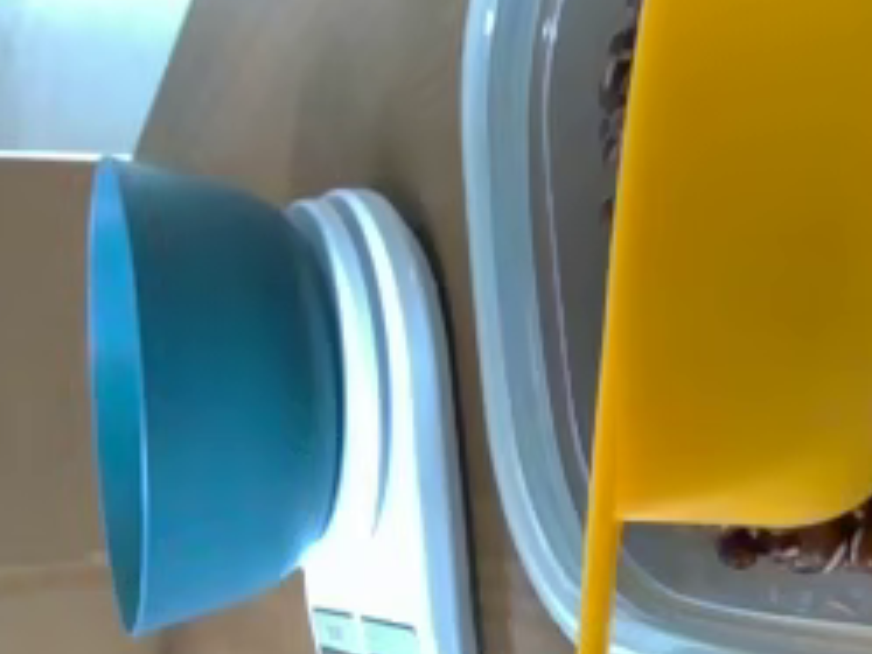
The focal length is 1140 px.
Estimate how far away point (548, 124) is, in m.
0.173
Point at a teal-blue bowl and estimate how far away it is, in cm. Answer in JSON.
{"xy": [215, 375], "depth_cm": 34.1}
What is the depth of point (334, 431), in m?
0.377
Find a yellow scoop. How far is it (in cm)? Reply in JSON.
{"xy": [807, 75], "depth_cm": 9.9}
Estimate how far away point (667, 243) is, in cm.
9.6
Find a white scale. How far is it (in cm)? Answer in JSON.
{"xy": [386, 561], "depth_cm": 38.9}
